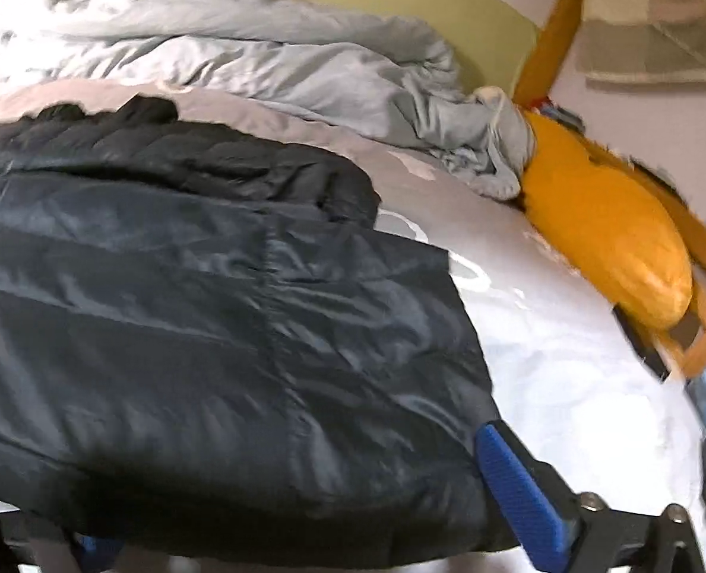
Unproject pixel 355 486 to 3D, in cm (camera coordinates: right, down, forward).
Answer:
(0.2, 6.2, 10.1)

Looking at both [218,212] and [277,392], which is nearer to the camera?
[277,392]

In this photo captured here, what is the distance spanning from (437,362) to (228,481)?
0.329ft

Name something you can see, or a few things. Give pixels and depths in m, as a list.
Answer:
- orange pillow [610, 229]: 0.493 m

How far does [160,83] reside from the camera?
516mm

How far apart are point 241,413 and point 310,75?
0.66 m

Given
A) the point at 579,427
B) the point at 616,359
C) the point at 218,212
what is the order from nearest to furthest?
the point at 218,212 < the point at 579,427 < the point at 616,359

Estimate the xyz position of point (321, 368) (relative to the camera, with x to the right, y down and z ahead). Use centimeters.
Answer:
(-1.2, 3.2, 14.3)

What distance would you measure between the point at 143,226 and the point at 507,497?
19.6 cm

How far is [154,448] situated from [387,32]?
902 mm

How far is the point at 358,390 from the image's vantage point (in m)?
0.14

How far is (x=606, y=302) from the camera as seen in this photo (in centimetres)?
49.5

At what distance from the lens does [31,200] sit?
14.8 centimetres

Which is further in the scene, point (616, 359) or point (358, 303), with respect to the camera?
point (616, 359)

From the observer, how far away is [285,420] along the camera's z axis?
0.371 ft

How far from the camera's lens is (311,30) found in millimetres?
600

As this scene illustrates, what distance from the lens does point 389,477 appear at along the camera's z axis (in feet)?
0.35

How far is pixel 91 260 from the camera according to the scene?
0.467 ft
